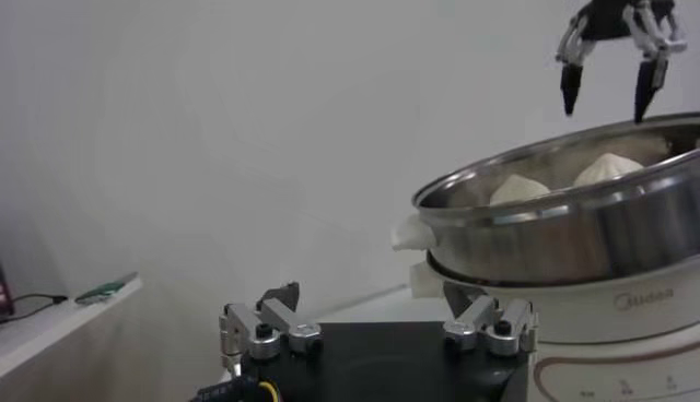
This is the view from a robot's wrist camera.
**Which object lies further away from the lens, the surface at (83, 302) or the surface at (61, 357)?**
The surface at (61, 357)

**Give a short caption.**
A robot gripper hovers above an open metal steamer holding white buns.

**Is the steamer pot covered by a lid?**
No, the pot is open at the top.

**Can you tell me whether the surface at (615, 154) or the surface at (35, 201) is closer to the camera?**
The surface at (615, 154)

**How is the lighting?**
The lighting is rather dim and flat, giving the scene a dull, greyish look.

**Is the surface at (197, 83) nearer the camera than the steamer at (613, 300), or is it the reverse?**
The steamer at (613, 300)

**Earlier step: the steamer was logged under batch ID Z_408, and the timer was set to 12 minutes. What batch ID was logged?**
The batch ID logged was Z_408.

**What's the distance from my viewpoint to the control panel at (613, 382)? Round it.**
Approximately 11 inches

